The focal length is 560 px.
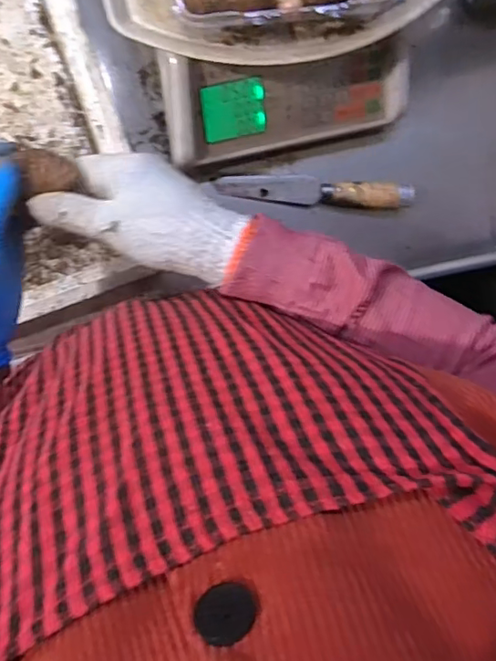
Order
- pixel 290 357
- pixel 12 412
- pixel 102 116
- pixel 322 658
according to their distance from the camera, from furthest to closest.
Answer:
pixel 102 116 > pixel 12 412 > pixel 290 357 > pixel 322 658

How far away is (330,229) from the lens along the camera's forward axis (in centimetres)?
58.6

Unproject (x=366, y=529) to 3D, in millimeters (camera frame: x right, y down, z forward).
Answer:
(42, 70, 205)

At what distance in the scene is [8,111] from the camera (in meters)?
0.489

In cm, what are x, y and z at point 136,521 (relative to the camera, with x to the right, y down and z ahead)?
(-4.2, 7.2, 21.5)

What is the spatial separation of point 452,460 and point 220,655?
0.112m

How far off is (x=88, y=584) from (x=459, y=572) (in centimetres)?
12.6

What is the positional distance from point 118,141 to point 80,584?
0.388 m

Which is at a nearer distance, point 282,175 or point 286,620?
point 286,620

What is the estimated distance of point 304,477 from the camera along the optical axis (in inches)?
8.52

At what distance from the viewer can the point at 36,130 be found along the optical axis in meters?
0.495

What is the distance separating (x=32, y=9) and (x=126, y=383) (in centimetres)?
40.7

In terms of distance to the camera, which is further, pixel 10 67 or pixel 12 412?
pixel 10 67

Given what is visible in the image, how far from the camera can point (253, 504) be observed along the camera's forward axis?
0.688ft

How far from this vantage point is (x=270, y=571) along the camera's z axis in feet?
0.631

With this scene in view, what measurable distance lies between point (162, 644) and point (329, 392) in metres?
0.117

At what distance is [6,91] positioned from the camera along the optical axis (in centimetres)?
48.8

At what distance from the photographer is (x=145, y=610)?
0.197 metres

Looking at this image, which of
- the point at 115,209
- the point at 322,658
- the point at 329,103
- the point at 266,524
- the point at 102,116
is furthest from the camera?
the point at 329,103

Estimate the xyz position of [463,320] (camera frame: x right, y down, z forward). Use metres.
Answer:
(0.144, -0.008, 0.380)

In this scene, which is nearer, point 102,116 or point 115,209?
point 115,209

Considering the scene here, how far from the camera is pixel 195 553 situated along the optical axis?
202 mm
